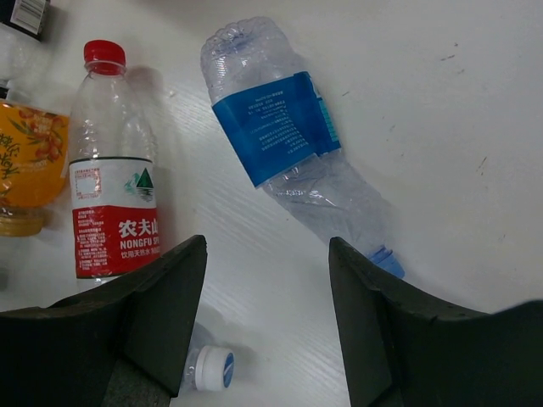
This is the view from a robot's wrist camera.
you're the gripper. is the red-labelled bottle less than 300 mm from your fingertips? Yep.
